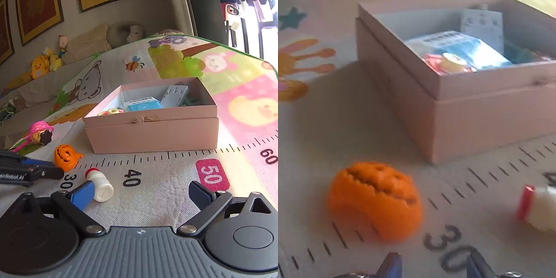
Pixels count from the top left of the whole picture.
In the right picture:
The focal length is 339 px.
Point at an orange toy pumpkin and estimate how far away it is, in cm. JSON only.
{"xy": [376, 205], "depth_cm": 17.9}
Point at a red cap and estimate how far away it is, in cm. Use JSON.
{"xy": [525, 202], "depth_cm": 19.7}
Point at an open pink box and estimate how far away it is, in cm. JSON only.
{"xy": [521, 106], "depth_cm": 23.7}
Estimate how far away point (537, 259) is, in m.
0.186
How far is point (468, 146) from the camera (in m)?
0.240
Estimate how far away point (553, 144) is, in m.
0.265
